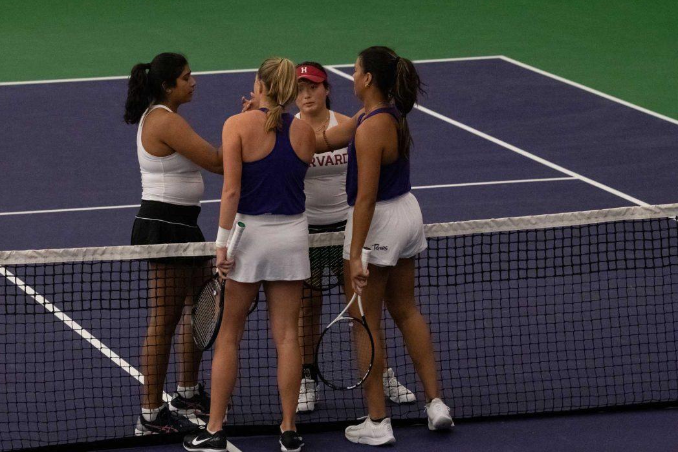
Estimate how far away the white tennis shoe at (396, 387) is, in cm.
1444.5
